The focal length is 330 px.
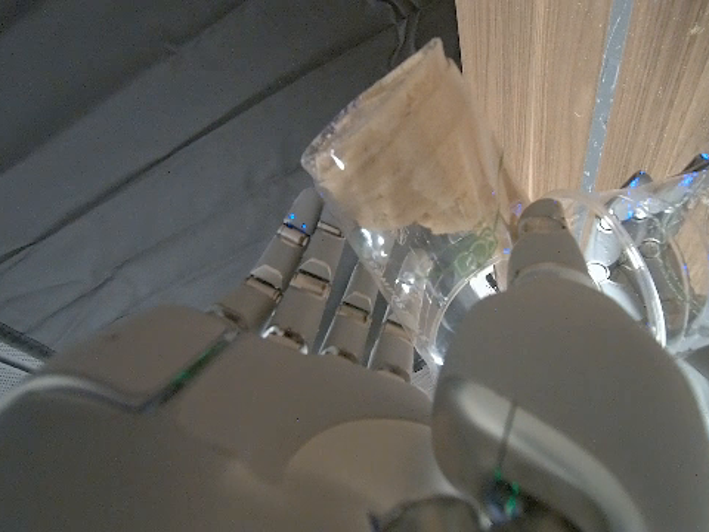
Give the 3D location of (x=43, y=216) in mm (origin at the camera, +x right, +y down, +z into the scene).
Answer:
(-428, -62, 489)

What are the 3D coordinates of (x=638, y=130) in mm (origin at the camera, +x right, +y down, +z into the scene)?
(252, -111, 277)

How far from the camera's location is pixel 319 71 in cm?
46.6

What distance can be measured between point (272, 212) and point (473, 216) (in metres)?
0.501

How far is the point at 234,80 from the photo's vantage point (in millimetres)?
448

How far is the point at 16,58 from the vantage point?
0.390m

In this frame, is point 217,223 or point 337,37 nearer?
point 337,37

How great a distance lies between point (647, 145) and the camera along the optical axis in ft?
0.904

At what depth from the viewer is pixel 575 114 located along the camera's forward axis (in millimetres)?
340

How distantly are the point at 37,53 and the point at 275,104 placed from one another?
25.0 centimetres

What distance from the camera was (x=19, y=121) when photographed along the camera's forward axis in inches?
16.61

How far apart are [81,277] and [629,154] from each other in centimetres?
74.7

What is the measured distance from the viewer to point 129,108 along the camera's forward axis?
0.439 m

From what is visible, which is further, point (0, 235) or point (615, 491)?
point (0, 235)

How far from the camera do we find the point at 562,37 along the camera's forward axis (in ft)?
1.031

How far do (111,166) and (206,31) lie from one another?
0.210 metres

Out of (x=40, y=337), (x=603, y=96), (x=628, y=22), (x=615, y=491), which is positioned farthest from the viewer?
(x=40, y=337)

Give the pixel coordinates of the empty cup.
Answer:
[703,215]
